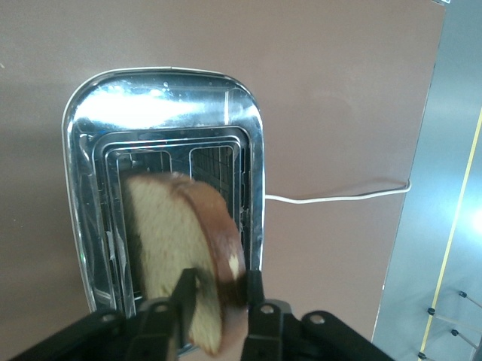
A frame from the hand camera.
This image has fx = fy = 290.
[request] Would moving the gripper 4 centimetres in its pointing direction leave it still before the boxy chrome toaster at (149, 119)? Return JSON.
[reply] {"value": true}
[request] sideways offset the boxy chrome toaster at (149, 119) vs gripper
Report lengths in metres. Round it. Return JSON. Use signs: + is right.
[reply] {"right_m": -0.05}
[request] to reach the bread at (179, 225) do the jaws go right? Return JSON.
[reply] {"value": false}
